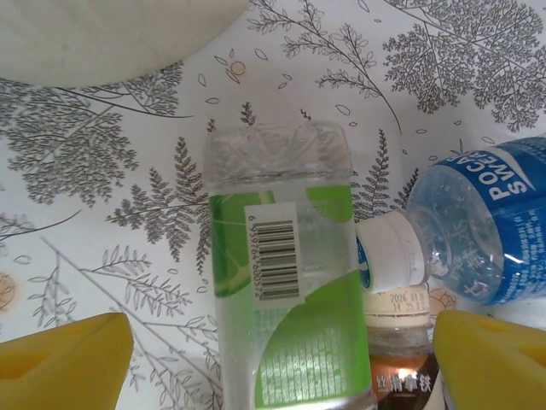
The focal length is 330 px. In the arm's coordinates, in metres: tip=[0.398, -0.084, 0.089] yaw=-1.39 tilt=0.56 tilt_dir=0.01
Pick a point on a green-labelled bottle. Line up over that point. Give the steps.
Green-labelled bottle: at (286, 282)
Spot straight below the gripper: (277, 314)
Error right in the image ~ 0.003 m
Error up in the image ~ 0.011 m
Image right, in the arm's axes = (cos(yaw), sin(yaw)) = (cos(-1.39), sin(-1.39)) = (0.180, -0.984)
Image up, in the arm's axes = (-sin(yaw), cos(yaw)) = (0.984, 0.180)
Move = error right * image right + error up * image up = 0.003 * (0.180, -0.984) + 0.011 * (0.984, 0.180) = (0.011, -0.001) m
Goal = tip + move = (0.398, -0.084) + (0.011, -0.001) = (0.409, -0.085) m
Distance to move = sqrt(0.011**2 + (-0.001)**2) = 0.011 m
Lined up before moving (within 0.02 m)? 0.011 < 0.02, so yes
